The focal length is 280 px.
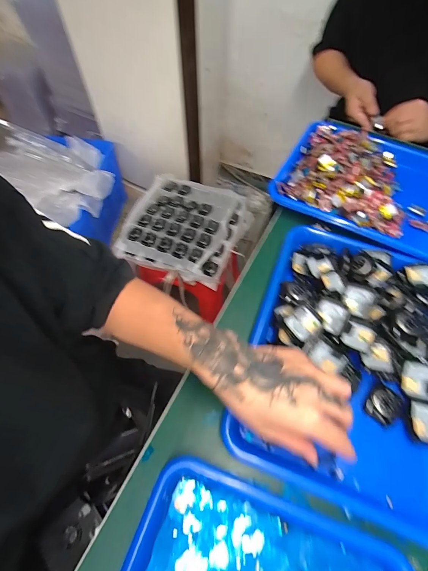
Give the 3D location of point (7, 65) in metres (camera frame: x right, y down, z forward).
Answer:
(-1.031, -1.097, 1.418)

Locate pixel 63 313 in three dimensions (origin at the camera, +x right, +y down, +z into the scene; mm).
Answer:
(-174, 33, 329)

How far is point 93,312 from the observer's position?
35.5 centimetres

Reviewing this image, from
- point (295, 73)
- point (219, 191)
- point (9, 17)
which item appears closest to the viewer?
point (219, 191)

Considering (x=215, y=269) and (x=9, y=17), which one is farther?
(x=9, y=17)

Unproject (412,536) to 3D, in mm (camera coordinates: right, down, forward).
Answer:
(185, 235, 266)

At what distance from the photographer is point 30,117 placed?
4.918 feet

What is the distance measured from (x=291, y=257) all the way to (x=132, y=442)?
0.371m

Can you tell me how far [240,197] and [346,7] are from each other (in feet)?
2.026

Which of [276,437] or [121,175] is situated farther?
[121,175]

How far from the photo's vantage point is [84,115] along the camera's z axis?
51.47 inches

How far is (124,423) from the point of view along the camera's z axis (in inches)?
16.76

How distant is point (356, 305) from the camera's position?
14.72 inches

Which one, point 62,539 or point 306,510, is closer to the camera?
point 306,510

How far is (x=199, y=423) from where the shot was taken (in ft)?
1.115

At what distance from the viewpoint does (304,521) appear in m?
0.271

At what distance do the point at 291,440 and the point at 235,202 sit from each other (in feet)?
2.448

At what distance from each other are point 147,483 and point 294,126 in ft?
4.695

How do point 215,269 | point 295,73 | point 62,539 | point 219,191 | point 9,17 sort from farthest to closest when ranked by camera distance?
point 9,17, point 295,73, point 219,191, point 215,269, point 62,539

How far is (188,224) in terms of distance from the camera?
0.831 m

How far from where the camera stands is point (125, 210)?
1.510m

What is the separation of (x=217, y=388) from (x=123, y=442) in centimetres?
25.3

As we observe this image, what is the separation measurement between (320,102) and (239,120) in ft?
1.424
